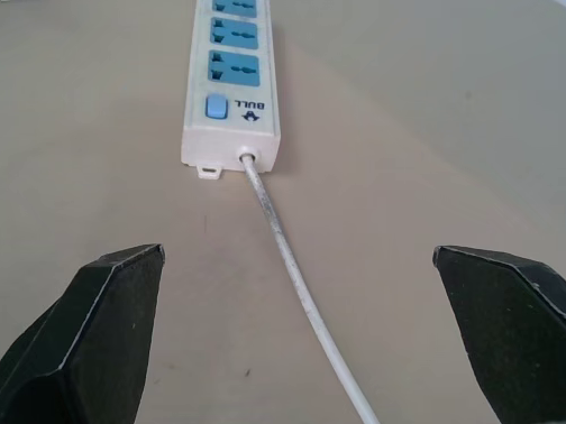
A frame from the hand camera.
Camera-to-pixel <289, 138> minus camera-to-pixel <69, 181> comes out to 6.6 cm.
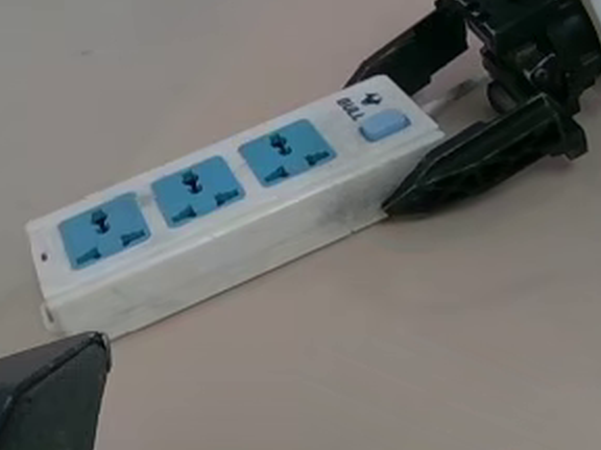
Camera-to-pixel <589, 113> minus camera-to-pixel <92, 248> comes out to 5.3 cm.
